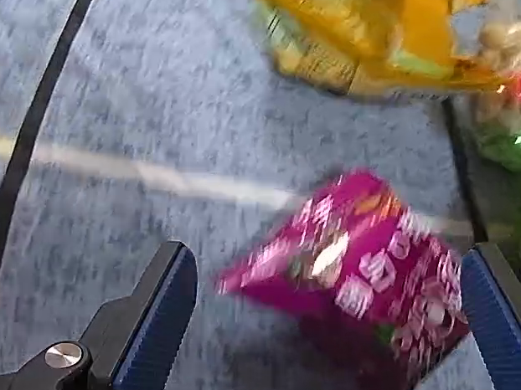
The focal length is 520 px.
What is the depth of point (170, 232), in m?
0.14
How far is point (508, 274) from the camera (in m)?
0.10
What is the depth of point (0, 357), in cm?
10.2
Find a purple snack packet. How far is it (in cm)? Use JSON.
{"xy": [367, 282], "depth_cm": 12.1}
